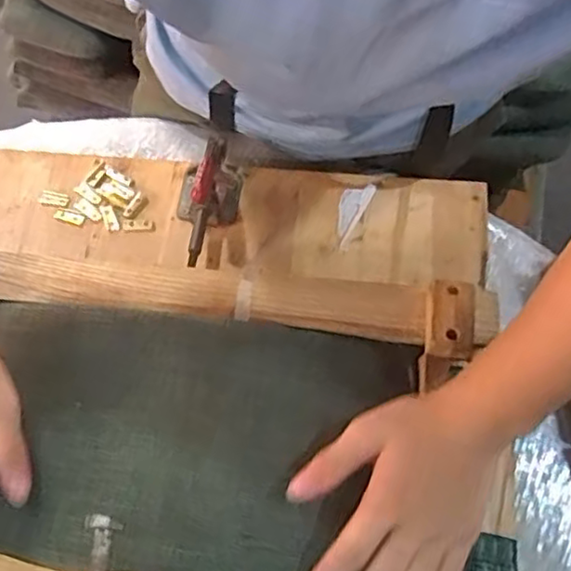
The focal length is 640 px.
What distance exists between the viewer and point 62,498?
0.436 meters

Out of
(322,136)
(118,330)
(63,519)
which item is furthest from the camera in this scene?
(322,136)

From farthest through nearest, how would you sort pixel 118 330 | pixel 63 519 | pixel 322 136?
pixel 322 136
pixel 118 330
pixel 63 519

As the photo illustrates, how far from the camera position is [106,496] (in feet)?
1.435

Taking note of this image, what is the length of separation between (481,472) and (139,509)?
231mm

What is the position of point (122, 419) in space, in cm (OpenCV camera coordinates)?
(-12.4, 10.1, 46.3)

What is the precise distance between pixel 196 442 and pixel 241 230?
0.225 meters

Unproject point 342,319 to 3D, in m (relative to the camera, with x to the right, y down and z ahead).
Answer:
(0.041, 0.029, 0.528)

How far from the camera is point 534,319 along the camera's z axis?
403 millimetres

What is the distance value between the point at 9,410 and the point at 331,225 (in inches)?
13.05

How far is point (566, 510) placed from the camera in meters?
0.539

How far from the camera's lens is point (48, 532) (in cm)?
42.5

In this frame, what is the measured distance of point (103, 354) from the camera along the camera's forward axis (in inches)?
19.20

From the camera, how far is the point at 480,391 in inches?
16.42

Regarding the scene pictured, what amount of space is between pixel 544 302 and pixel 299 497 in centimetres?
19.5

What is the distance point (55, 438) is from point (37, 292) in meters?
0.134

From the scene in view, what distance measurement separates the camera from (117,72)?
110.6 centimetres

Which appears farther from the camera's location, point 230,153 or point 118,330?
point 230,153

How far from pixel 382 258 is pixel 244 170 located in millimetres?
156

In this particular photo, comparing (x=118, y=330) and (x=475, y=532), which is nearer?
(x=475, y=532)

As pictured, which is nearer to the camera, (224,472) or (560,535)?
(224,472)

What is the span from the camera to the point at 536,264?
62.6 cm

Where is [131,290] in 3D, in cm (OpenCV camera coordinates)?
(-13.1, 0.5, 52.5)
